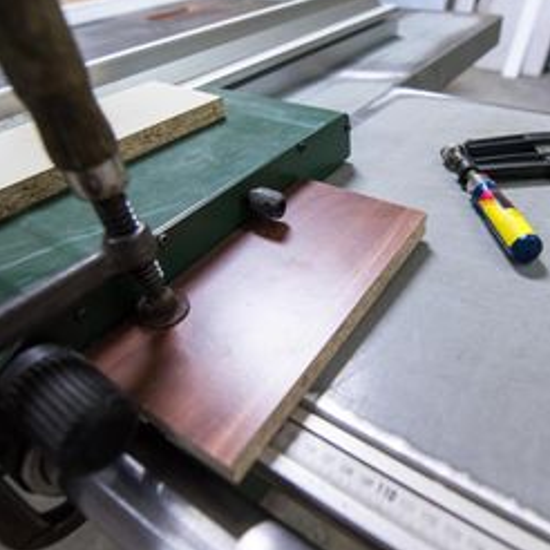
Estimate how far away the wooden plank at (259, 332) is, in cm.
44.0
